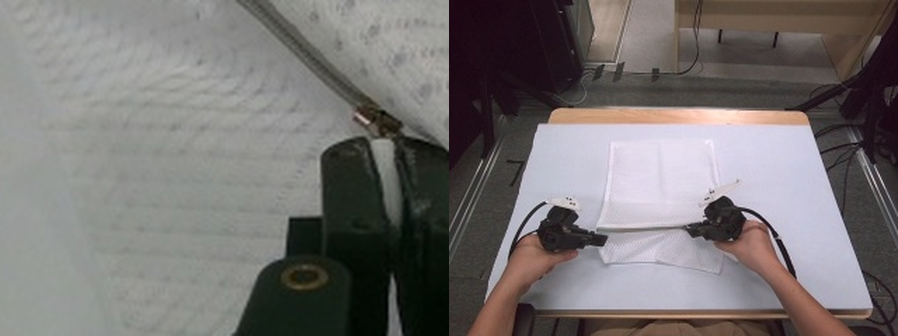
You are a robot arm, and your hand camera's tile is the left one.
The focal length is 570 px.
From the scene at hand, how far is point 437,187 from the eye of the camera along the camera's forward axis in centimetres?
8.1

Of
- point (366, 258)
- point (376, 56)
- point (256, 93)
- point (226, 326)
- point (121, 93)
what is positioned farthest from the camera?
point (121, 93)

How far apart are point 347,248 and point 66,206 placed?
0.108 metres

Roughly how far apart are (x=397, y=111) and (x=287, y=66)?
48mm

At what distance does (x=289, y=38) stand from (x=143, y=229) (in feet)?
0.201

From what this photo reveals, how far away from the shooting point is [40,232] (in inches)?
6.59

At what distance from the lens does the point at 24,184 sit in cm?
17.6

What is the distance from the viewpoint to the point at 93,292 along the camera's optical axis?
15.3 cm

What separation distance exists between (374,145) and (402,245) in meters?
0.021

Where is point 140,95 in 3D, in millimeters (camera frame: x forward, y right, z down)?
(167, -22, -20)

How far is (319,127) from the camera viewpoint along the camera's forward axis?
128mm

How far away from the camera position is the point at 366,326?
0.075 metres

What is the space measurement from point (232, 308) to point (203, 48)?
0.074 meters

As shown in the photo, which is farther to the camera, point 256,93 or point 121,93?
point 121,93

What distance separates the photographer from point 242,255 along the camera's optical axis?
0.131 meters

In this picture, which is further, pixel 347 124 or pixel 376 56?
pixel 347 124

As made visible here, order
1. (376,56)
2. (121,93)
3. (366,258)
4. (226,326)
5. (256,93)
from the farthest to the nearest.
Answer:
1. (121,93)
2. (256,93)
3. (226,326)
4. (376,56)
5. (366,258)

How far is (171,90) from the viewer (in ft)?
0.532

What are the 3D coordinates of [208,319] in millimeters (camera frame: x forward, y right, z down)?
(129, -3, 33)

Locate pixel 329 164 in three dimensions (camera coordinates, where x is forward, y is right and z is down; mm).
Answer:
(92, 17, -1)

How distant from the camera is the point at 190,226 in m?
0.145

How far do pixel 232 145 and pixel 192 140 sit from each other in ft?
0.056

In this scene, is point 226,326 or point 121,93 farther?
point 121,93
